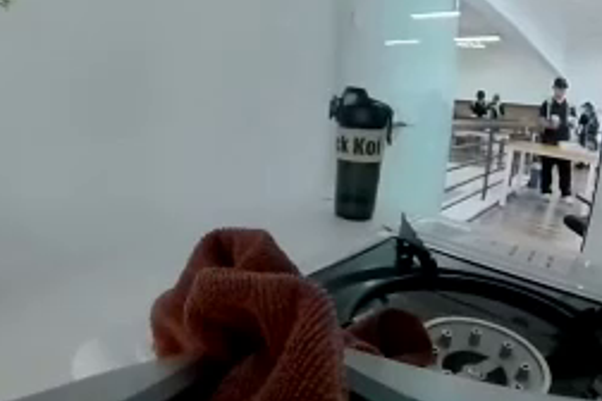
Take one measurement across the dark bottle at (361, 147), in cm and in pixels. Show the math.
True size: about 21.2 cm
Opposite edges: (361, 89), (361, 220)
Apparent size = 220 - 89 = 131 px
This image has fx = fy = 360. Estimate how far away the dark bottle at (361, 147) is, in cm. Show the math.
Depth = focal length * true size / apparent size = 360 * 21.2 / 131 = 58.3 cm
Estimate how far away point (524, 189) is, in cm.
339.0
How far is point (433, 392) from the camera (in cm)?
6.9
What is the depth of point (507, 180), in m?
3.292
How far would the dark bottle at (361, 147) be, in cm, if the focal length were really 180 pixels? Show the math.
Depth = focal length * true size / apparent size = 180 * 21.2 / 131 = 29.1 cm
